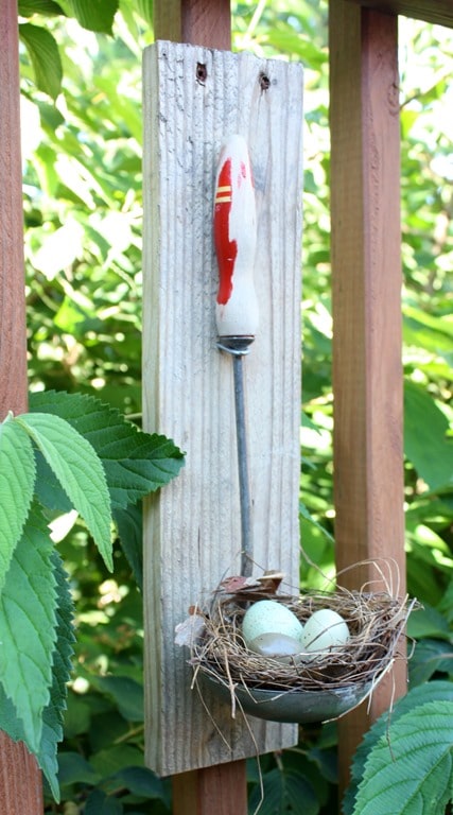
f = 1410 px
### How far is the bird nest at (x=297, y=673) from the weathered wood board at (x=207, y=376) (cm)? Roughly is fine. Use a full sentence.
In the real scene, the bird nest at (x=297, y=673) and the weathered wood board at (x=207, y=376) are separated by 19 centimetres, point to point.

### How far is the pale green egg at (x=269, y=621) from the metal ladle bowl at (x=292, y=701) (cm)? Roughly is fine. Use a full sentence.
In the real scene, the pale green egg at (x=269, y=621) and the metal ladle bowl at (x=292, y=701) are separated by 5 centimetres, point to point.

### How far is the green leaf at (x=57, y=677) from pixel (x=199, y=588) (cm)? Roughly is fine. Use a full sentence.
In the real scene, the green leaf at (x=57, y=677) and pixel (x=199, y=588) are separated by 12 centimetres, point to point.

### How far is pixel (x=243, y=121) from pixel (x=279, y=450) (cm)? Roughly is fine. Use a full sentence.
In the real scene, pixel (x=243, y=121) and pixel (x=279, y=450) are separated by 20 centimetres, point to point.

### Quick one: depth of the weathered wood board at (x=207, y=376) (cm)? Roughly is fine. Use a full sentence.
The range from the camera to the weathered wood board at (x=207, y=376) is 83 centimetres.

